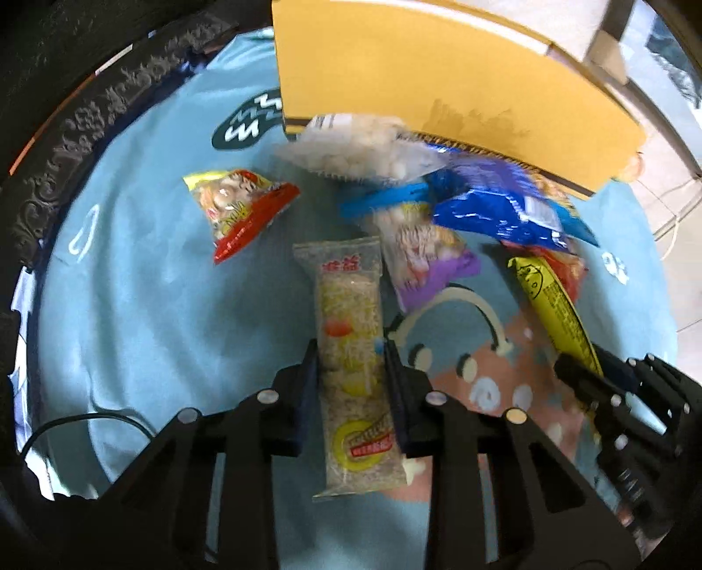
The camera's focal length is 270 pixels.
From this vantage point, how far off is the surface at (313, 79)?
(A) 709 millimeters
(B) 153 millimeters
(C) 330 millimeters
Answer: B
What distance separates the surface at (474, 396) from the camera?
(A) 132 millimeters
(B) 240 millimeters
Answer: A
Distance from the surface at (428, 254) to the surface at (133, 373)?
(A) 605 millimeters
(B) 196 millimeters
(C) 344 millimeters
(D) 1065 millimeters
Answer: B
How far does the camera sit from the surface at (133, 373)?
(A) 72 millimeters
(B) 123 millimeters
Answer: B
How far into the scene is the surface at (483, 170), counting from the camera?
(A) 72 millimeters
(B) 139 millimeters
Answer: B
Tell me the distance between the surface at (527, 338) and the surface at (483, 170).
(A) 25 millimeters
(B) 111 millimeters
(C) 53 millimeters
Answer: B
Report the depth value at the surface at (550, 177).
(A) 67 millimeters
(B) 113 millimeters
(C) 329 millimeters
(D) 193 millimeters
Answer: D
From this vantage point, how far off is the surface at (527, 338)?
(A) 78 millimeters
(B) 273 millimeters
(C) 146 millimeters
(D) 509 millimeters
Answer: C
